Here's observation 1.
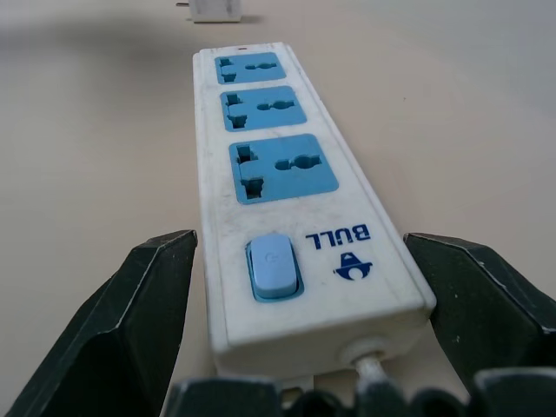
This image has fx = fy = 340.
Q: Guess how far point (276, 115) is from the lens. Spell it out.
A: thirteen centimetres
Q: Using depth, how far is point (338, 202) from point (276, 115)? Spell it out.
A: five centimetres
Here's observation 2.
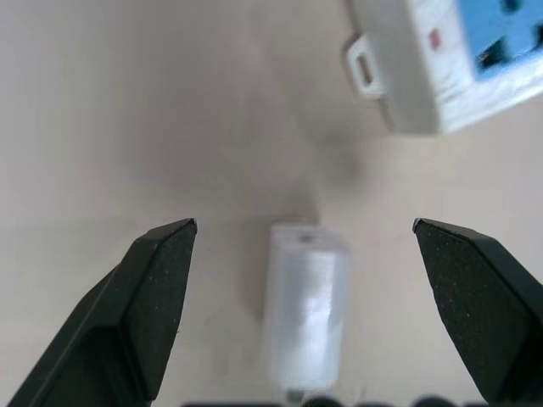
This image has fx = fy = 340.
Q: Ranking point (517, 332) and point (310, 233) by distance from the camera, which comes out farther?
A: point (310, 233)
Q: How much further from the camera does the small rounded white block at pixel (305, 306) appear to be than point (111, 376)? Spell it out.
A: four centimetres
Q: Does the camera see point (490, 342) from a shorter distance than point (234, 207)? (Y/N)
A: Y
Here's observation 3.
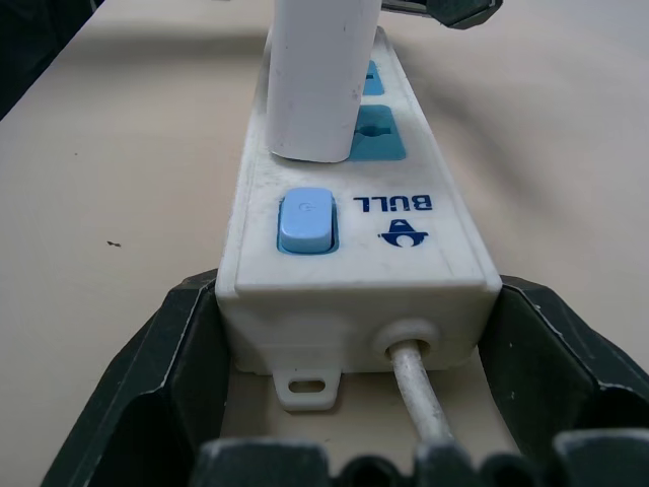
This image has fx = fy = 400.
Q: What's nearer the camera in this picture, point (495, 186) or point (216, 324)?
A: point (216, 324)
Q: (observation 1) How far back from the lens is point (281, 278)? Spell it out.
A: eight centimetres
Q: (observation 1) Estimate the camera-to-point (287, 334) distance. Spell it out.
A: seven centimetres
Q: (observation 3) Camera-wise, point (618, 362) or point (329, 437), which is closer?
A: point (618, 362)
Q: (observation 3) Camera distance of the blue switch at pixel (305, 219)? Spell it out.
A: eight centimetres
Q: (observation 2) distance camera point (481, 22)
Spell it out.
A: nine centimetres
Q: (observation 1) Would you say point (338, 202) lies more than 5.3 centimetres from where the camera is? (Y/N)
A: Y
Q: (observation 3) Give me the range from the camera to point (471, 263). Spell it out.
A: eight centimetres
